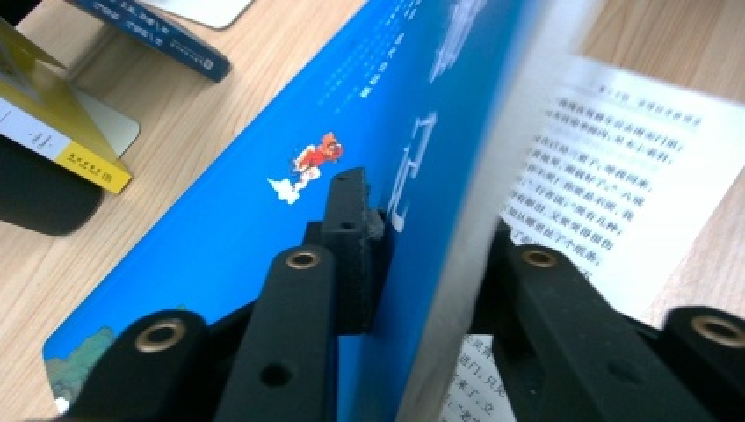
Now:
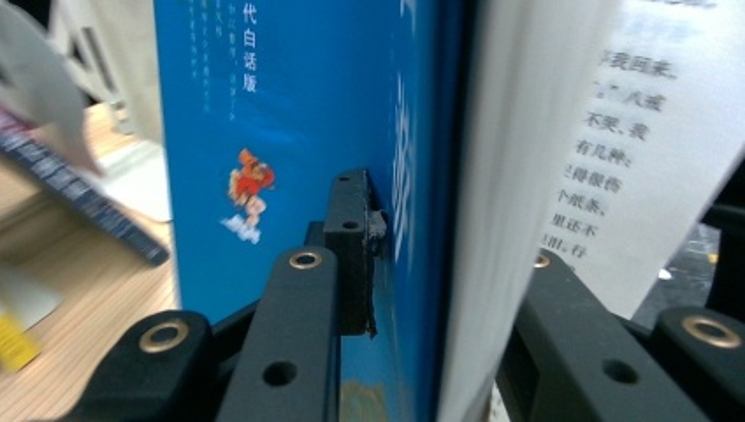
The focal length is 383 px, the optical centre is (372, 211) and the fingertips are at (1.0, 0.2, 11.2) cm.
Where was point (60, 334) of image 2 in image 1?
[146, 159]
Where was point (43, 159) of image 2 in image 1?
out of view
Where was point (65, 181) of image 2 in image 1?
out of view
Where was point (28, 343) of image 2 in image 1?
[123, 168]
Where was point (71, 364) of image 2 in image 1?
[157, 187]
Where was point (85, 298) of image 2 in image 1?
[161, 121]
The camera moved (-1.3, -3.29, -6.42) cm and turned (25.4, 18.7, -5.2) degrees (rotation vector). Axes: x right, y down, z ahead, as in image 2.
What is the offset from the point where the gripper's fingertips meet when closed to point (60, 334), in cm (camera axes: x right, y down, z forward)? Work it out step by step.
Match in image 1: (146, 159)
Lens distortion: small
Corrected for the turn = (146, 159) rotated by (-25.4, -18.7, 5.2) degrees = (-86, 310)
Parallax in x = -86 - 60 = -146 px
Pixels from centre = -86 - 372 = -458 px
Depth = (focal length * move right - pixels from centre * move ahead) / parallax = (383 * (-1.3) - (-458) * (-6.42)) / (-146) = (-497.9 - 2940.36) / (-146) = -3438.26 / (-146) = 23.5 cm
Right of the camera ~ -19.4 cm
Down from the camera ~ 7.7 cm
Offset = (right, down, depth) - fingertips = (-19.4, 7.7, 23.5) - (1.0, 0.2, 11.2) = (-20.4, 7.5, 12.3) cm
Between the fingers? no
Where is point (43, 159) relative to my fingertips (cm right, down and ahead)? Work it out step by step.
Match in image 1: out of view, so can't triangulate
Depth by eye ~ 19.4 cm
Right of the camera ~ -16.9 cm
Down from the camera ~ -2.7 cm
Offset = (right, down, depth) - fingertips = (-16.9, -2.7, 19.4) - (1.0, 0.2, 11.2) = (-17.9, -2.9, 8.2) cm
Between the fingers? no
